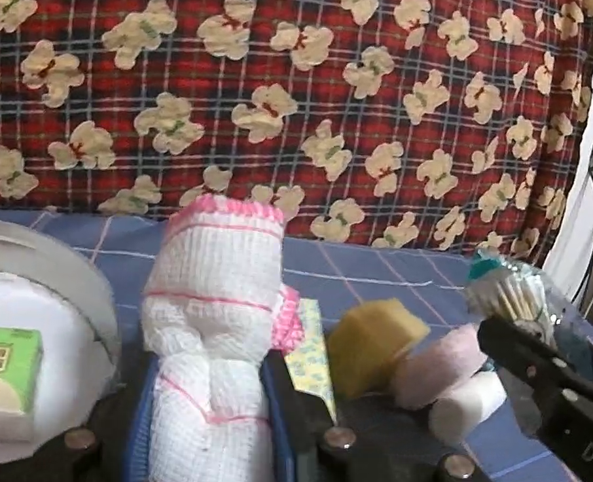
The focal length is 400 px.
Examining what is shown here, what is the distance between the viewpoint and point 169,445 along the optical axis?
0.270 feet

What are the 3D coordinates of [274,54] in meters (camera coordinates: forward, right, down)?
(0.424, -0.017, -0.213)

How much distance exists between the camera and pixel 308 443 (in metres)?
0.075

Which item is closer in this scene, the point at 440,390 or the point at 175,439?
the point at 175,439

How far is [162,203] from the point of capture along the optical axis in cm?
46.6

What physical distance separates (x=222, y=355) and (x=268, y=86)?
394 mm

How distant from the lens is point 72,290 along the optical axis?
22.8 centimetres

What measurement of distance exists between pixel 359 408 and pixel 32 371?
0.204 meters

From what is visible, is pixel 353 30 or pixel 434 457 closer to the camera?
pixel 434 457

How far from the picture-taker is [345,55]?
0.454m

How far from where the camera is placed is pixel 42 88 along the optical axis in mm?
345

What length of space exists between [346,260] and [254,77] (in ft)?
0.815

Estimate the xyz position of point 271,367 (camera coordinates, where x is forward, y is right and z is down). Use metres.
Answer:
(0.107, -0.006, 0.035)

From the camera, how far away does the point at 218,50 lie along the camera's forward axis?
40.0 cm

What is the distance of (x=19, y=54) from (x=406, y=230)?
0.565 metres

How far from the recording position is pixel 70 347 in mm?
211

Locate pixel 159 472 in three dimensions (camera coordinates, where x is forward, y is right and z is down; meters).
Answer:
(0.078, -0.030, 0.054)

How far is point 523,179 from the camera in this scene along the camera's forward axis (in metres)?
0.636

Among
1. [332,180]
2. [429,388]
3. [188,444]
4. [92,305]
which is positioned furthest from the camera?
[332,180]

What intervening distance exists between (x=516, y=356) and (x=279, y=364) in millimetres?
110

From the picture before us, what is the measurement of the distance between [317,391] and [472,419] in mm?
129

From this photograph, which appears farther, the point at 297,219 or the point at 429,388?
the point at 297,219

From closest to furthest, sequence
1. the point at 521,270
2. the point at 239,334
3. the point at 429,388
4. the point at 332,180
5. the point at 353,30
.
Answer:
the point at 239,334, the point at 521,270, the point at 429,388, the point at 353,30, the point at 332,180
